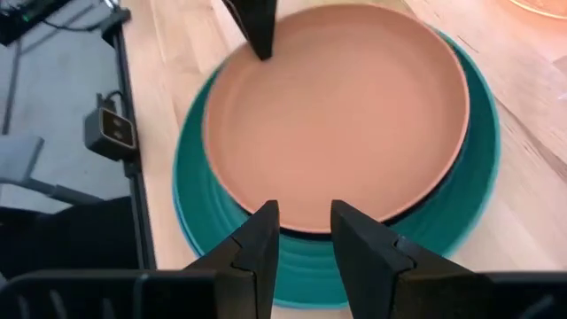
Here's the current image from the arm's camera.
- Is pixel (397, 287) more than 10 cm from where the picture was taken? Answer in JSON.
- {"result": false}
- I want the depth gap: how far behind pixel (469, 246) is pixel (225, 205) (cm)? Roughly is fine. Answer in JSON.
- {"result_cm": 6}
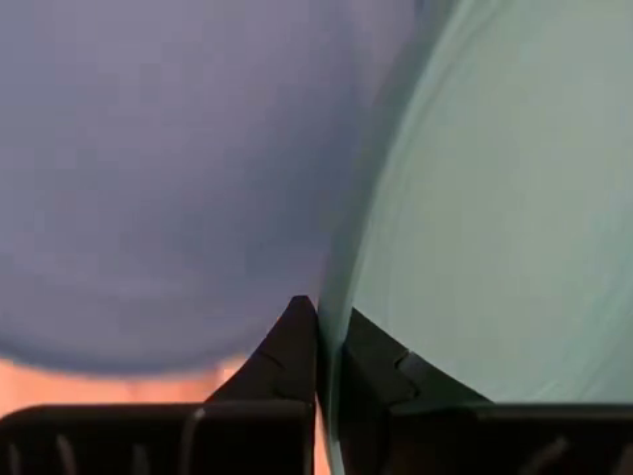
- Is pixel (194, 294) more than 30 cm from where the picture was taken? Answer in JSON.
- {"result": false}
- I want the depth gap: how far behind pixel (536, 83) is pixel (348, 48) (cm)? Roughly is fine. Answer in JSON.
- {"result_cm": 5}
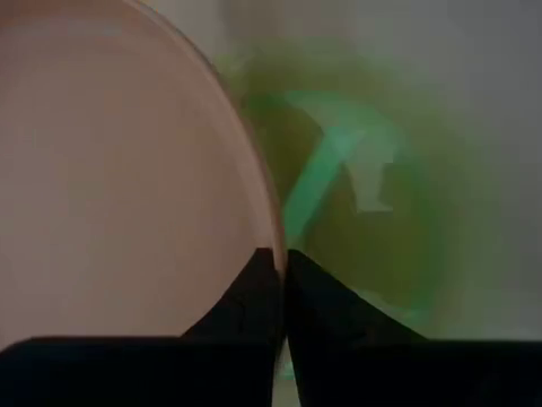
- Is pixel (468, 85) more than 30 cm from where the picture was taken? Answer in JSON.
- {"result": false}
